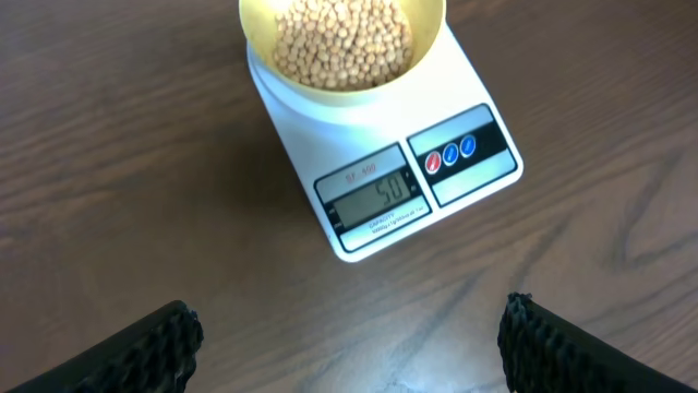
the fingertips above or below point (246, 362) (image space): above
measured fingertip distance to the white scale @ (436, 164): 0.178 m
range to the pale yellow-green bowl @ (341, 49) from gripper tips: 0.190 m
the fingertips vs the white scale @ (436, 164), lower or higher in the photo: lower
